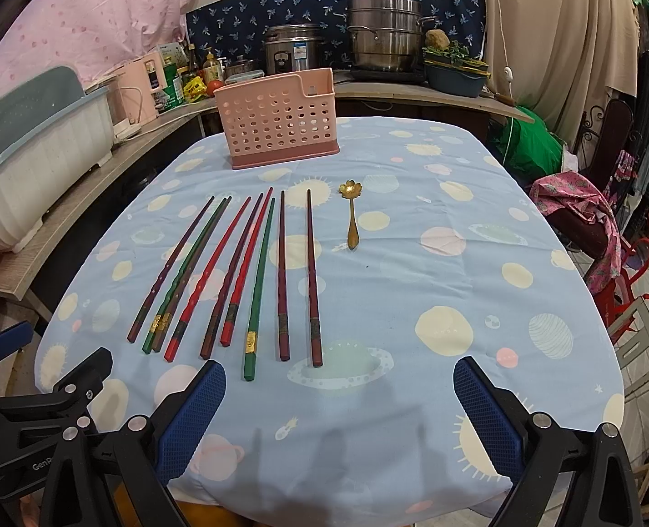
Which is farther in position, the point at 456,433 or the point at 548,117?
the point at 548,117

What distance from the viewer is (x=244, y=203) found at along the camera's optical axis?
1.185ft

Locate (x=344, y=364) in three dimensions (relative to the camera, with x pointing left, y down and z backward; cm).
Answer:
(-1.4, 7.3, -19.5)

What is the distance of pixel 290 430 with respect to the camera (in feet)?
0.54

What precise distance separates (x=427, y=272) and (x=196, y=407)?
0.22 metres

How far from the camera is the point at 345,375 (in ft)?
0.62

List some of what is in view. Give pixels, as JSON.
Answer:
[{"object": "bench", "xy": [582, 233]}]

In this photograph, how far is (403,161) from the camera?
413 millimetres

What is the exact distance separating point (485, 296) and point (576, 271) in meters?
0.15

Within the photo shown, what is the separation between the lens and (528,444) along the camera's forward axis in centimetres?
5.2

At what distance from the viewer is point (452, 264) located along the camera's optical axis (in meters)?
0.25

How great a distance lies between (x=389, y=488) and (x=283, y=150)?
0.46 meters

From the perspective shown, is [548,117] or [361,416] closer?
[361,416]

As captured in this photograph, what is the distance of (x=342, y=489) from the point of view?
132 millimetres

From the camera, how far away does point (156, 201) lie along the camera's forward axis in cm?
41.2

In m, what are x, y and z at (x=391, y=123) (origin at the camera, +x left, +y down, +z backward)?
(-0.145, -0.317, -0.566)

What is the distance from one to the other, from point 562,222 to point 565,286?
2.880ft

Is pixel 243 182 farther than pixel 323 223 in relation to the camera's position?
Yes
